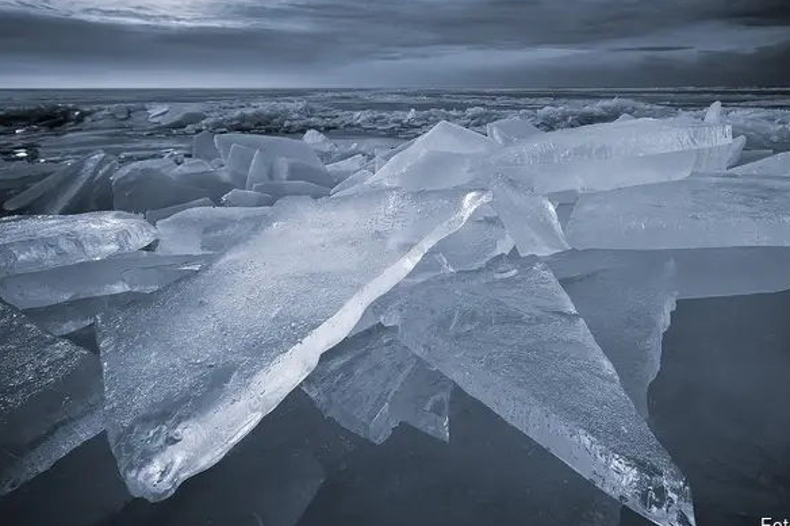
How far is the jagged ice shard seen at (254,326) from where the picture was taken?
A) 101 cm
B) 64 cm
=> A
